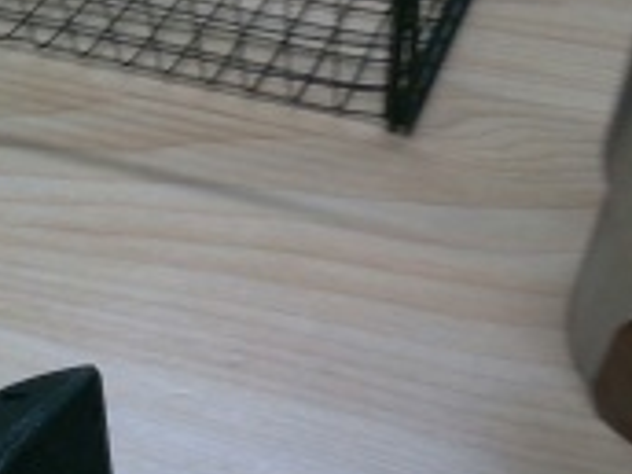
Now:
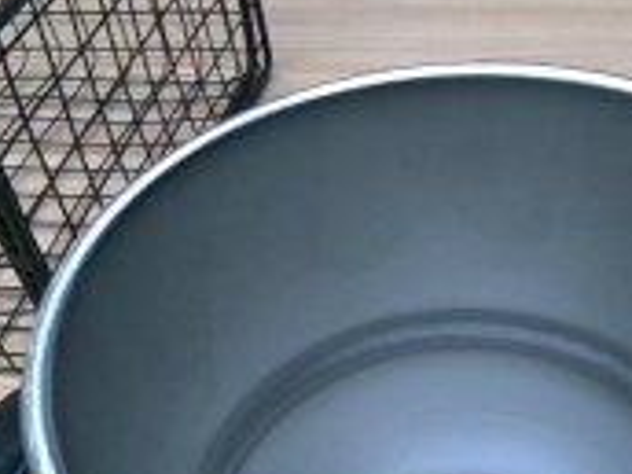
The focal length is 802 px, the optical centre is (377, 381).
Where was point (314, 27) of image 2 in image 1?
out of view
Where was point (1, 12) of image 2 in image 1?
out of view
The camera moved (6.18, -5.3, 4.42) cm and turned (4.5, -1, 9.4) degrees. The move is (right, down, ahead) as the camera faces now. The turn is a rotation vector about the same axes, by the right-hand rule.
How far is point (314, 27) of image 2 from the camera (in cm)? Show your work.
Match in image 1: out of view, so can't triangulate
Depth ≈ 28.6 cm
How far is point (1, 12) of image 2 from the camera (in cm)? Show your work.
Match in image 1: out of view, so can't triangulate
Depth ≈ 13.1 cm
